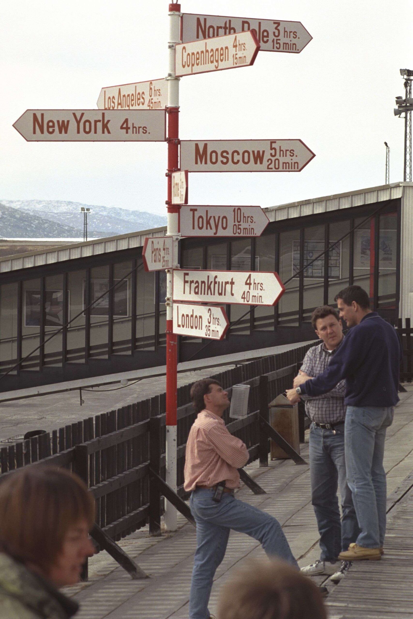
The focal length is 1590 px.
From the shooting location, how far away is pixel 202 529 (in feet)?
32.6

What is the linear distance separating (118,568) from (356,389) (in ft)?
12.6

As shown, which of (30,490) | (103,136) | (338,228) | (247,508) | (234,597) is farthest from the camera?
(338,228)

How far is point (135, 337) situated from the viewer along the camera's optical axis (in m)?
41.0

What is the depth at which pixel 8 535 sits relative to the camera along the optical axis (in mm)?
3697

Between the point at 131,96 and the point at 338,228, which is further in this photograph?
the point at 338,228

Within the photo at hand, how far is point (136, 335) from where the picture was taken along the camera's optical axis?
41.1 meters

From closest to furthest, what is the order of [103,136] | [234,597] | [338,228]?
[234,597]
[103,136]
[338,228]

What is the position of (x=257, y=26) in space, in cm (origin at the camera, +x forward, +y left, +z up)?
(1479, -47, 263)

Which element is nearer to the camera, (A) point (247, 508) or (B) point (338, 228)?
(A) point (247, 508)

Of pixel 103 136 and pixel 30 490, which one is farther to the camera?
pixel 103 136

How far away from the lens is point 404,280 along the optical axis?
38656mm

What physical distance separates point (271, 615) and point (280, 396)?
18.7 metres

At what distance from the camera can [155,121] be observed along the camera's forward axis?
14844mm

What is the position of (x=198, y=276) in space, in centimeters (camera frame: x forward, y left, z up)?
(1427, 7, 30)

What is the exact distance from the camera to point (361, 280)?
3994 centimetres

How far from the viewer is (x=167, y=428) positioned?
626 inches

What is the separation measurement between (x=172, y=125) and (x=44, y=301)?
27.5 meters

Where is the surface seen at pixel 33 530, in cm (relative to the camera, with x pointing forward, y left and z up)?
(368, 40, -51)

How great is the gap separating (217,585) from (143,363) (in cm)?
2899

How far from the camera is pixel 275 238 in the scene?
40.7 meters

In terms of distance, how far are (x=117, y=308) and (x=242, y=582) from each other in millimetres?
38448

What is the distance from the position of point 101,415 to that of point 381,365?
4015mm
